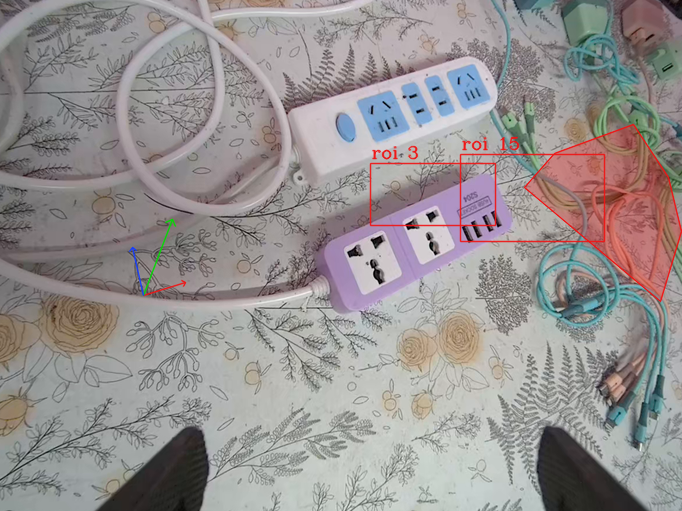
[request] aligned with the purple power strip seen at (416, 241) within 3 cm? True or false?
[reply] False
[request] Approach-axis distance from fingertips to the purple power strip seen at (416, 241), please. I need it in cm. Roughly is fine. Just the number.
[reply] 19
